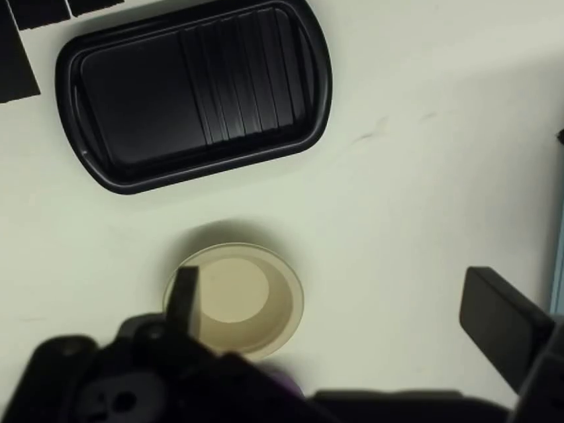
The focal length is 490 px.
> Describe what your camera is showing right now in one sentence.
A black rectangular tray with a ridged section and a round cream bowl sit on a white surface, with the dark gripper reaching in from the bottom and part of a purple object peeking out beneath it.
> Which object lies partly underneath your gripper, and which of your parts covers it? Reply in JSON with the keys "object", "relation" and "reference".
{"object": "cream bowl", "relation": "partly under", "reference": "left gripper finger"}
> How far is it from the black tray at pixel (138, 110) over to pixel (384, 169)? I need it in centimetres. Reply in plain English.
Approximately 26.9 centimeters.
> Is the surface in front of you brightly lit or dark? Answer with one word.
Bright
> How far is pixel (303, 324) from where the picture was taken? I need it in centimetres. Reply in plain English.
About 60.5 centimeters.
